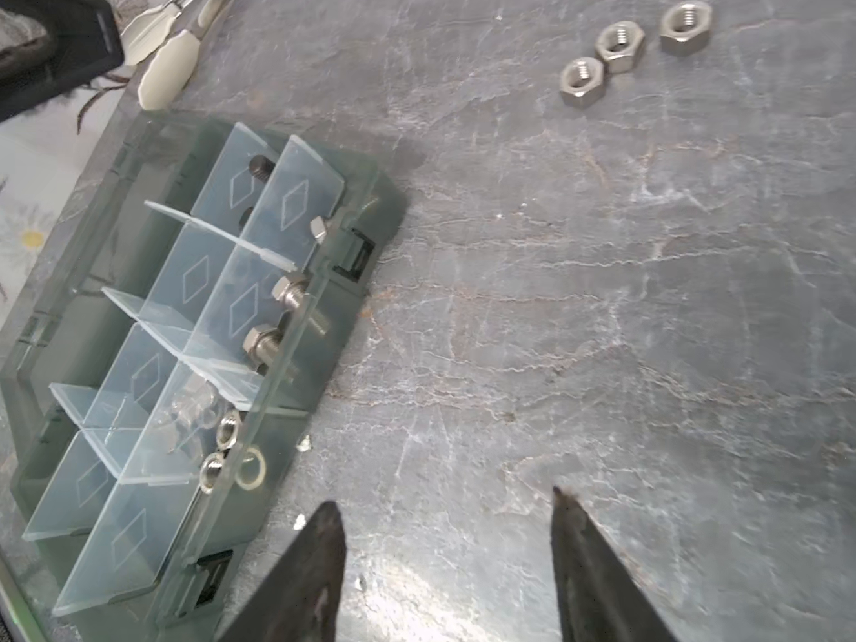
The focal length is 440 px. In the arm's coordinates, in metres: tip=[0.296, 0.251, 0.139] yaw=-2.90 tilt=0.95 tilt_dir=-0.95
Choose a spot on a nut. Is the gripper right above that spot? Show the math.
Nut: pixel (689, 19)
Going straight down, the gripper lands at: (570, 496)
Error right in the image ≈ 0.092 m
Error up in the image ≈ 0.222 m
Image right, in the arm's axes = (cos(yaw), sin(yaw)) = (cos(-2.90), sin(-2.90)) = (-0.971, -0.239)
Image up, in the arm's axes = (-sin(yaw), cos(yaw)) = (0.239, -0.971)
Move = error right × image right + error up × image up = 0.092 × (-0.971, -0.239) + 0.222 × (0.239, -0.971) = (-0.036, -0.238) m
New position = tip + move = (0.296, 0.251) + (-0.036, -0.238) = (0.260, 0.013) m
Distance to move = √((-0.036)² + (-0.238)²) = 0.241 m
Lined up (within 0.02 m)? 0.241 ≥ 0.02, so no
